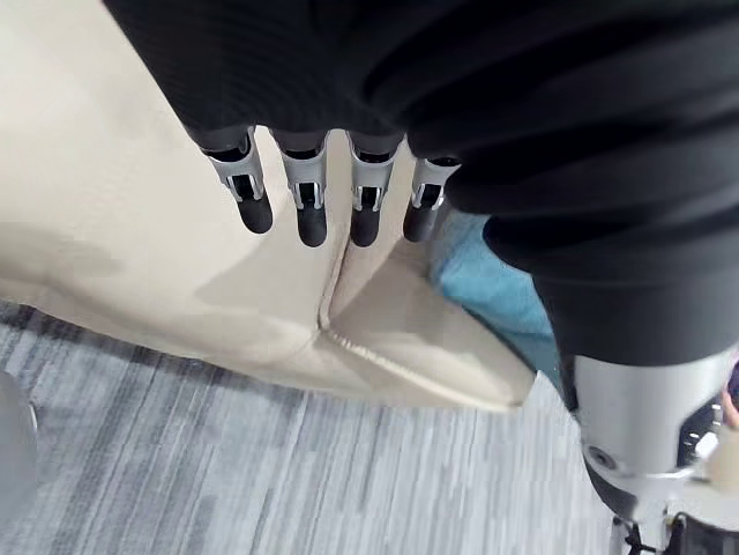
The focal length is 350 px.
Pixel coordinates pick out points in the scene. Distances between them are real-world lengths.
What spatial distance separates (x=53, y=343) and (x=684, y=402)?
0.64m

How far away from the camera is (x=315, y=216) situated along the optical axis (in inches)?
6.19

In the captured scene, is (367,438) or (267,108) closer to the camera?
(267,108)

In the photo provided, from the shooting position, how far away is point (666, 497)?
102mm

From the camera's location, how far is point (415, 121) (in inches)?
2.43

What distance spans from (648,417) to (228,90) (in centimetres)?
11.0

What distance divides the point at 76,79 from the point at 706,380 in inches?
11.13

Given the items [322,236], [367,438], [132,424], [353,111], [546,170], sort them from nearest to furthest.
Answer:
[546,170] → [353,111] → [322,236] → [132,424] → [367,438]

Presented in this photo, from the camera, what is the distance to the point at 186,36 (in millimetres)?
61

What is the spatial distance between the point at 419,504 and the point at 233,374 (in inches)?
24.95

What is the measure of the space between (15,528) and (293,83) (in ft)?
2.17

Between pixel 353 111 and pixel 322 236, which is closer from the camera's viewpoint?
pixel 353 111

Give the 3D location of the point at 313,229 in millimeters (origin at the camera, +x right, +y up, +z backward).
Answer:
(-31, 28, -163)

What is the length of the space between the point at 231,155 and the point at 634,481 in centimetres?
16.5

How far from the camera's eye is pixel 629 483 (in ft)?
0.36

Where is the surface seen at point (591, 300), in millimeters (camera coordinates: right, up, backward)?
(37, -2, -61)

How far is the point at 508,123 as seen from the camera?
0.05 metres

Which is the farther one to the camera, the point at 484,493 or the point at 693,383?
the point at 484,493

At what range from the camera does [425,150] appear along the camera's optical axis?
66mm

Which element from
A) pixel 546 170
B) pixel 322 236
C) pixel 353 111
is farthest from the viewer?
pixel 322 236

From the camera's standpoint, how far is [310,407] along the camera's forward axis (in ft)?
2.43

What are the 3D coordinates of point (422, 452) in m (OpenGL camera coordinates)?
(0.116, -0.445, -0.950)

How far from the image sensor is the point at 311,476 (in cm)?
72.7
